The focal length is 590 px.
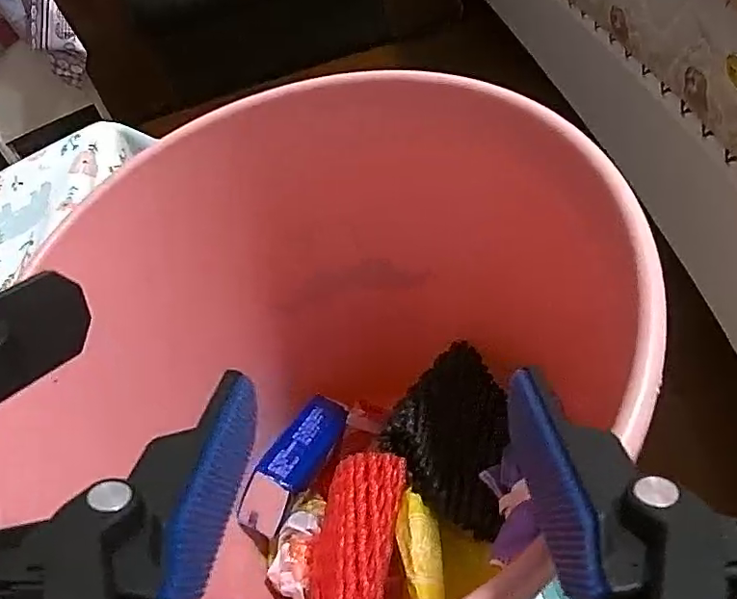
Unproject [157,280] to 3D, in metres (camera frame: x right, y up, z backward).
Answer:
(-0.094, 0.007, -0.253)

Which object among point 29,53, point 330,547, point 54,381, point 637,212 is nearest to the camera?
point 637,212

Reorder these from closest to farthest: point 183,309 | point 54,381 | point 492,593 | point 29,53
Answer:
point 492,593 → point 54,381 → point 183,309 → point 29,53

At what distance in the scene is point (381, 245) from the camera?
0.938 feet

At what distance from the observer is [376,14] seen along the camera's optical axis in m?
1.205

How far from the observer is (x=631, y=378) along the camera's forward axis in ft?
0.391

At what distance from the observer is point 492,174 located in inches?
8.51

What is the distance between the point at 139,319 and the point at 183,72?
118.5 centimetres

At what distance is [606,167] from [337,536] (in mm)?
180

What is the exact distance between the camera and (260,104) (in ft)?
0.771

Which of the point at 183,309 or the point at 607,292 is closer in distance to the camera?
the point at 607,292

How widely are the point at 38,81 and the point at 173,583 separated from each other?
62.39 inches

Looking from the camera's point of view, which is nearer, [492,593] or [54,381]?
[492,593]

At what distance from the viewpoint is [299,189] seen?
26.3 centimetres

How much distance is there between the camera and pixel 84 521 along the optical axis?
7.3 cm

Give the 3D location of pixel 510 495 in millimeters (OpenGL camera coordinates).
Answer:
(61, -86, -244)

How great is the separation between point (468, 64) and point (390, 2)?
23.7 centimetres

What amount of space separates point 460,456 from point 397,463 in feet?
0.102

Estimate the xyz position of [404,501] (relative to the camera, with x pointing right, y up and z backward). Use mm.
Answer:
(15, -90, -254)

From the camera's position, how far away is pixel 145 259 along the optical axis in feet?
0.807

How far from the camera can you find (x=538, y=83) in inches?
40.78

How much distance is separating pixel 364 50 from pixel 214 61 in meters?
0.348
